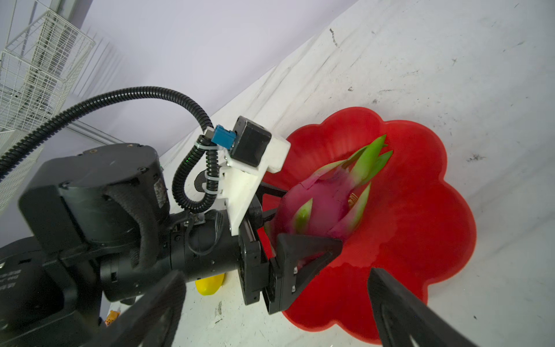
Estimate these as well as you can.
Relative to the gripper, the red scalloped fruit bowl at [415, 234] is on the right.
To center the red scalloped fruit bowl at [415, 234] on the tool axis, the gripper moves 15 centimetres right and 6 centimetres down.
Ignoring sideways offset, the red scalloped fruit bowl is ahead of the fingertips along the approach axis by 8 centimetres.
